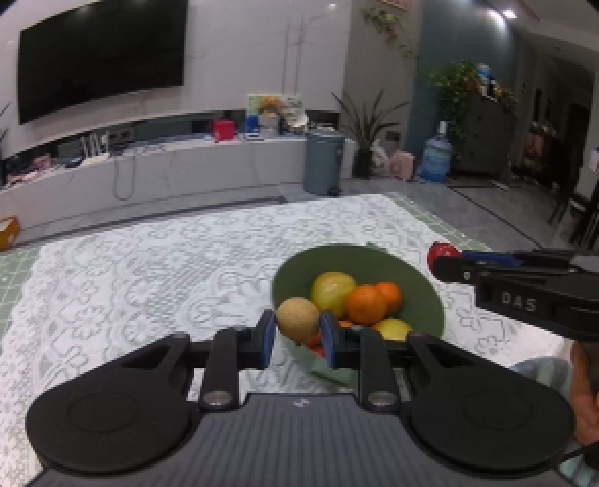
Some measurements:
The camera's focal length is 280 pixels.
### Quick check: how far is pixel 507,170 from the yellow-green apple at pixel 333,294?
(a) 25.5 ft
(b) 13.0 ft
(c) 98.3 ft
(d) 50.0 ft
b

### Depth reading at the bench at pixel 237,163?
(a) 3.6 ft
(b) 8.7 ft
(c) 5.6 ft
c

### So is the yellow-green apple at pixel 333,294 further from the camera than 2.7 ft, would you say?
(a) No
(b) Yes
a

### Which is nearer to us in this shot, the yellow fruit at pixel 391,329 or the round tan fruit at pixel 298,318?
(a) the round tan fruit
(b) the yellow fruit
a

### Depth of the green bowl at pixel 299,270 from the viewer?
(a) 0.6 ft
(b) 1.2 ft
b

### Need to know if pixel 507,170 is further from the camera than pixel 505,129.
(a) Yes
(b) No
a

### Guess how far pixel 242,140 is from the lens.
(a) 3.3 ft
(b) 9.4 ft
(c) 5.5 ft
c

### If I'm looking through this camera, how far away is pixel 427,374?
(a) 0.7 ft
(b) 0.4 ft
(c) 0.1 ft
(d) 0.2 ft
d

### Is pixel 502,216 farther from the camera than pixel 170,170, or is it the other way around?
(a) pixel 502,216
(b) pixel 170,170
a

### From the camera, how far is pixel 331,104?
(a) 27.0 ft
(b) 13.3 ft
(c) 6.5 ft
c

